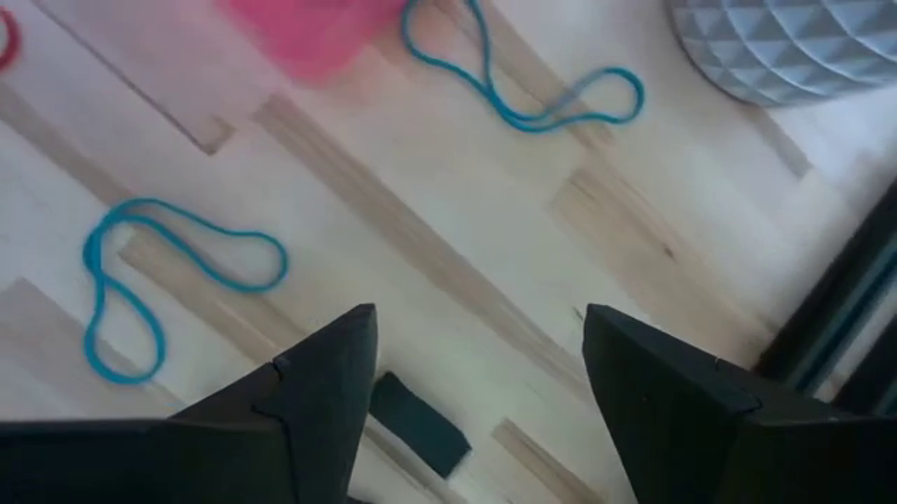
### What is the two-direction offset between the gripper axis and the pink bin located at x=310, y=34? A rough figure will do. Spell it out.
Seven centimetres to the left, then eight centimetres up

### What is the depth value of the pink bin located at x=310, y=34? A rough figure will do. Spell it out.
Twenty-one centimetres

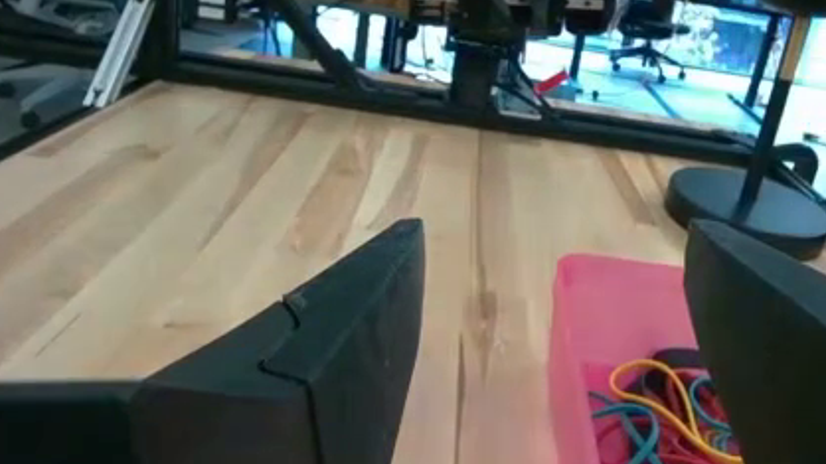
### What is the two-direction offset between the gripper axis and the pink bin located at x=621, y=316? A rough figure will do. Spell it out.
Six centimetres to the right, then eighteen centimetres down

### What is the depth value of the pink bin located at x=621, y=316? A rough figure will do. Spell it out.
Thirty-eight centimetres

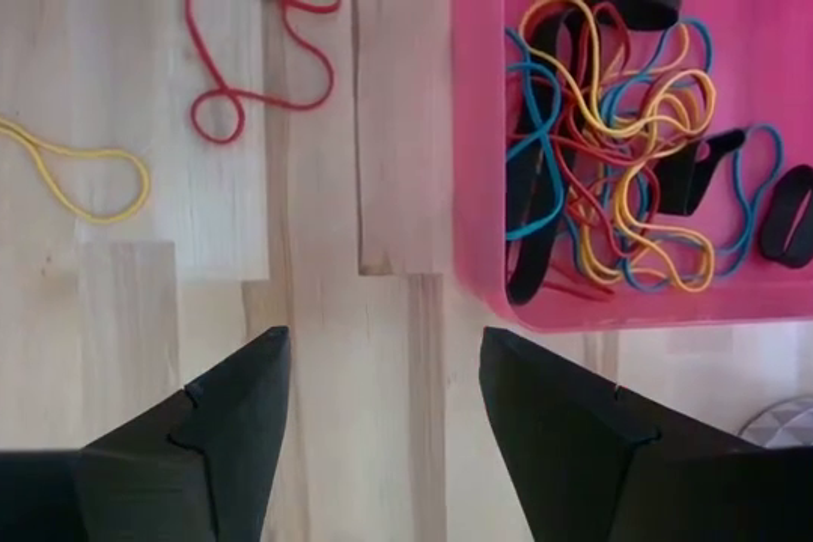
### What is the two-direction offset between the gripper axis and the pink bin located at x=770, y=35? A rough figure will do. Spell it out.
Twenty-three centimetres to the right, then eight centimetres up

### What is the depth value of the pink bin located at x=770, y=35? A rough figure will do. Spell it out.
Twenty-eight centimetres

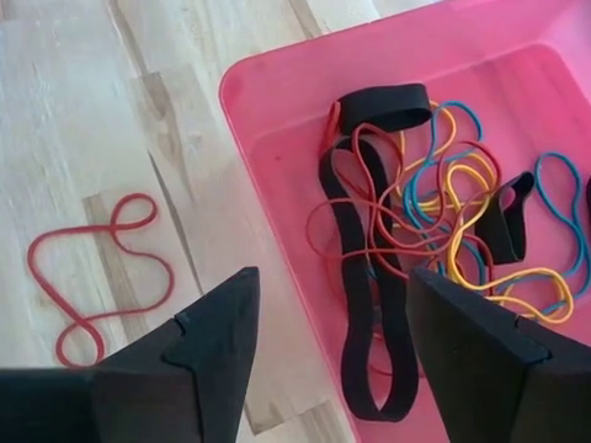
### What is the two-direction offset between the gripper axis and the pink bin located at x=569, y=69? A rough figure will do. Spell it out.
Eighteen centimetres to the right, then six centimetres up

### What is the depth value of the pink bin located at x=569, y=69? A rough figure will do. Spell it out.
Twenty-eight centimetres

